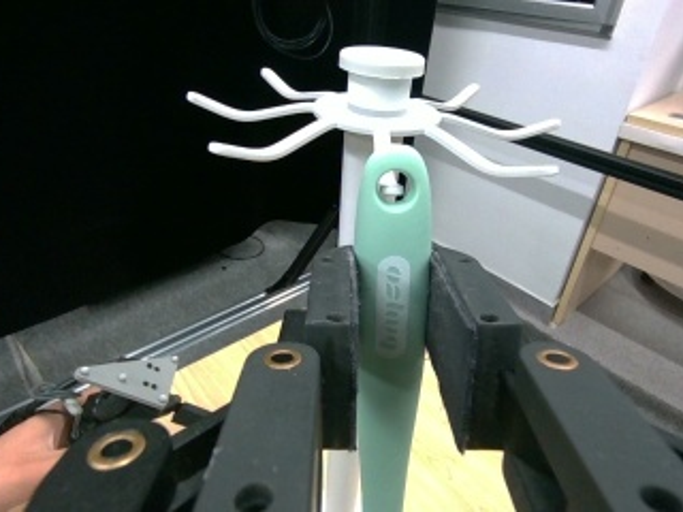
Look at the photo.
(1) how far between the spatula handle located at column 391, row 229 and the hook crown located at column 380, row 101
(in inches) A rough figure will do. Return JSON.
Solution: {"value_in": 2}
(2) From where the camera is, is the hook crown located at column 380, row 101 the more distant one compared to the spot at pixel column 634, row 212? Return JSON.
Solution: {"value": false}
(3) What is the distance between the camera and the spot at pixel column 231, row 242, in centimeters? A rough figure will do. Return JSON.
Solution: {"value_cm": 173}
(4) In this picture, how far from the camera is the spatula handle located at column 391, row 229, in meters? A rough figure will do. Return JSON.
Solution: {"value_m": 0.10}
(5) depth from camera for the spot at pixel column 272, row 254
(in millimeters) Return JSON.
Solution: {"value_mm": 1922}
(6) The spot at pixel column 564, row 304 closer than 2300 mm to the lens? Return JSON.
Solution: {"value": true}
